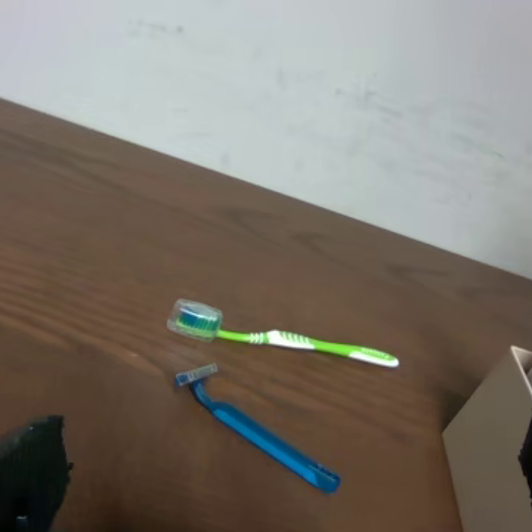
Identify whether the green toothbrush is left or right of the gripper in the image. left
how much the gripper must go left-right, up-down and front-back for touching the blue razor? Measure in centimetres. 1.2 centimeters right, 15.6 centimeters down, 12.9 centimeters forward
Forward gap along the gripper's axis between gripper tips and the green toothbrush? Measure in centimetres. about 21.8 centimeters
